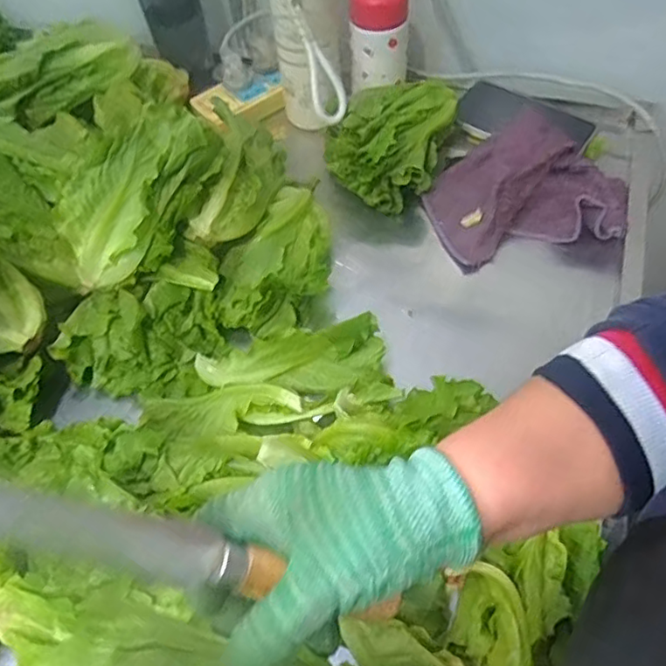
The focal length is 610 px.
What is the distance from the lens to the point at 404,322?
1328 mm

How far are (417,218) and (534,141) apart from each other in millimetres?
152

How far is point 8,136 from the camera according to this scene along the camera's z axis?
574 mm

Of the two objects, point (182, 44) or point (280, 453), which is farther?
point (182, 44)

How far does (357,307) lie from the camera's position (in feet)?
4.433

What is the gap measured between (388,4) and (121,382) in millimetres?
506

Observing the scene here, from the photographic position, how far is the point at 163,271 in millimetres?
567

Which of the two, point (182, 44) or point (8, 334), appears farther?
point (182, 44)

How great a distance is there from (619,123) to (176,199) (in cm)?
55.8

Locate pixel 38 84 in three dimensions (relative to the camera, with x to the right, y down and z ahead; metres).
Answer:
(-0.343, -0.290, 0.709)

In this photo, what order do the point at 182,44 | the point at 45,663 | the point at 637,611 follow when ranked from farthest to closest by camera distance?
1. the point at 182,44
2. the point at 637,611
3. the point at 45,663

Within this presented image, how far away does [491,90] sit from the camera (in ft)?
2.584

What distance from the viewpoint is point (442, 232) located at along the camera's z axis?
2.185 ft

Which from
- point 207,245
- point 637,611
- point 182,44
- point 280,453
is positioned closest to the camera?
point 637,611

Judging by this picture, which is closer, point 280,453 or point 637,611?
point 637,611

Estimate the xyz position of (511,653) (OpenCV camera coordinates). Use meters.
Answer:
(0.116, 0.209, 0.395)

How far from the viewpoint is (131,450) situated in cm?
44.8

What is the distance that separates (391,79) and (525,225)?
0.789ft

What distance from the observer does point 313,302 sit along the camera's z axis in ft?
2.030

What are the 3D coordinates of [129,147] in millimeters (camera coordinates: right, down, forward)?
(-188, -172, 563)

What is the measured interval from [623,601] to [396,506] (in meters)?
0.114

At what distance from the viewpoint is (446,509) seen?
0.256 metres

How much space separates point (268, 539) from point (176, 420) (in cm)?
29.1
